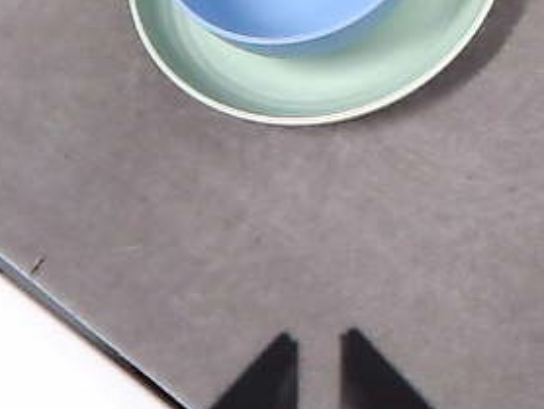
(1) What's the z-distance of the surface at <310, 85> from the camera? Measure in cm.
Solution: approximately 43.7 cm
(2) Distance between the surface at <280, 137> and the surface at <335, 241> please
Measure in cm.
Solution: approximately 6.2 cm
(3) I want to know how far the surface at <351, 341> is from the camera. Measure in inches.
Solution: approximately 4.9 in
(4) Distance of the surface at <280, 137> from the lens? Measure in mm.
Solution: approximately 443 mm
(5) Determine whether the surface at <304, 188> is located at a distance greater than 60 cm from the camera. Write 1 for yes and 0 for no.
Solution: 0
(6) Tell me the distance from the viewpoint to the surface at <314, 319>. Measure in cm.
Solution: approximately 41.0 cm
